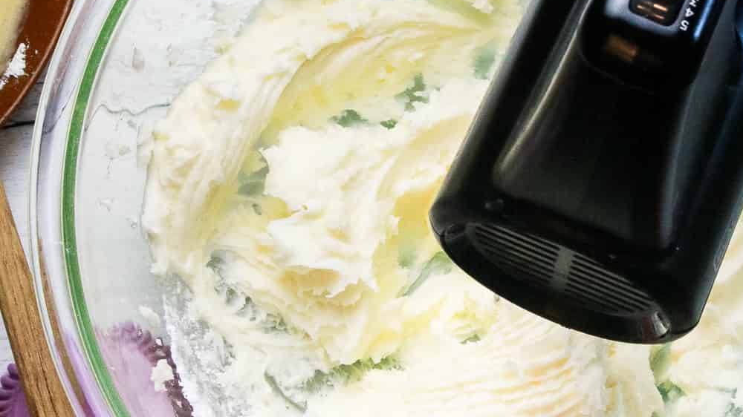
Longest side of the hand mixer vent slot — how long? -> 5.2 centimeters
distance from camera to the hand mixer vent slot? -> 45.1 centimeters
